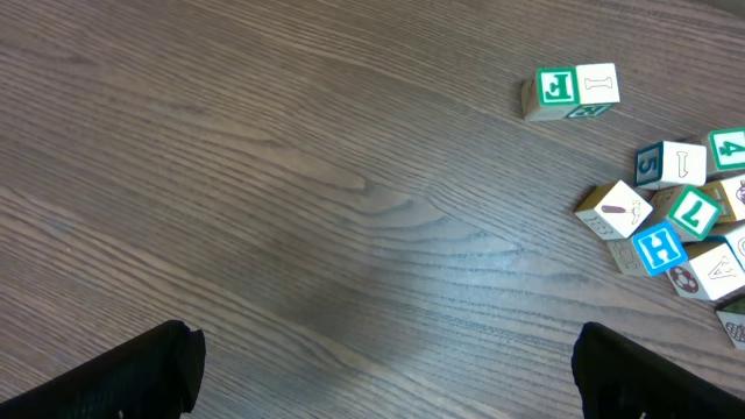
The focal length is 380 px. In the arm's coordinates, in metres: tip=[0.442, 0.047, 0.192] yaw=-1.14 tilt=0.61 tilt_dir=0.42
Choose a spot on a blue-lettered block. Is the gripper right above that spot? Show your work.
Blue-lettered block: at (658, 244)
Where the gripper would land: (370, 294)
Error right in the picture ~ 0.201 m
Error up in the picture ~ 0.037 m
Picture right, in the arm's axes = (cos(yaw), sin(yaw)) = (cos(-1.14), sin(-1.14)) = (0.418, -0.909)
Picture up, in the arm's axes = (-sin(yaw), cos(yaw)) = (0.909, 0.418)
Move = error right * picture right + error up * picture up = 0.201 * (0.418, -0.909) + 0.037 * (0.909, 0.418) = (0.118, -0.167) m
New position = tip + move = (0.442, 0.047) + (0.118, -0.167) = (0.560, -0.120) m
Length of the move = sqrt(0.118**2 + (-0.167)**2) = 0.204 m
Lined up (within 0.02 m)? 0.204 >= 0.02, so no
